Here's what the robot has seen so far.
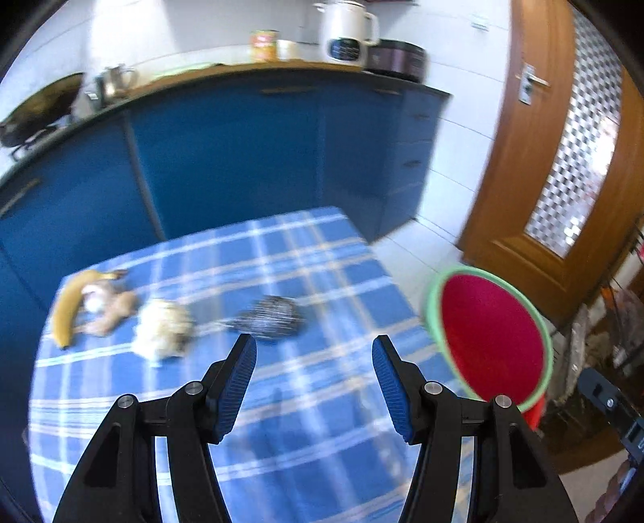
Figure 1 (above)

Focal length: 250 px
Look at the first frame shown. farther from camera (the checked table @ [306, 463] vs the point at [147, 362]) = the point at [147, 362]
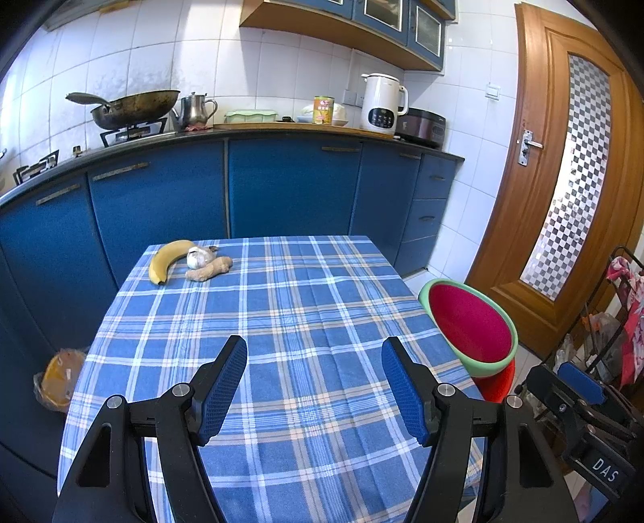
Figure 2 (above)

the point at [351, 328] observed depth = 359 mm
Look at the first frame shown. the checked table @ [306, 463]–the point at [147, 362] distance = 192 mm
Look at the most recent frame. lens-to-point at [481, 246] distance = 1137 mm
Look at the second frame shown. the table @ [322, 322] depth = 365 mm
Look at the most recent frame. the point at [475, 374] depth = 339 mm
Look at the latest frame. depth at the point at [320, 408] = 249 mm
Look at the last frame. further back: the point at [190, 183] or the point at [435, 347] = the point at [190, 183]
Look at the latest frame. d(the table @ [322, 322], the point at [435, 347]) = 178 mm
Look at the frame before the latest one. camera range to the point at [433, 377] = 214 mm
